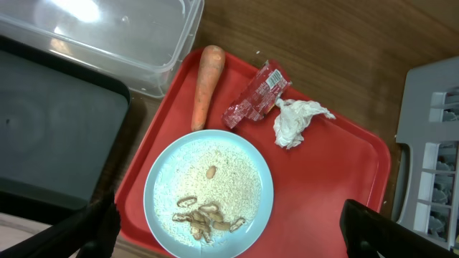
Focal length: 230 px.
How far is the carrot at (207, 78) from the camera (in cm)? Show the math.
Real size ≈ 12.5 cm
Edges: (195, 130), (216, 46)
Size in pixels = sqrt((216 - 195)^2 + (130 - 46)^2) = 87 px
Depth = focal length * real size / size in pixels = 230 * 12.5 / 87 = 33.0 cm
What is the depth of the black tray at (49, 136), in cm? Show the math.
Real size ≈ 19.8 cm
Edges: (13, 214), (69, 62)
Size in pixels = sqrt((69 - 13)^2 + (214 - 62)^2) = 162 px
Depth = focal length * real size / size in pixels = 230 * 19.8 / 162 = 28.1 cm
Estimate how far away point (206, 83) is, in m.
0.33
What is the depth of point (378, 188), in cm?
41.5
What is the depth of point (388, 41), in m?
0.48
